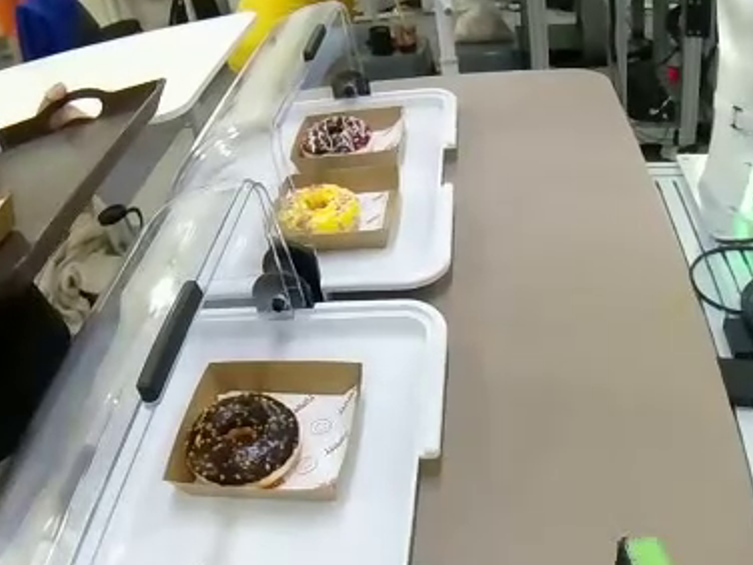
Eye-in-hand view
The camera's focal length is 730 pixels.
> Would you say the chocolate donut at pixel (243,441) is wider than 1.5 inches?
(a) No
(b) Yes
b
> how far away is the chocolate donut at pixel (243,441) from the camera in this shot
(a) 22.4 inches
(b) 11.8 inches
a
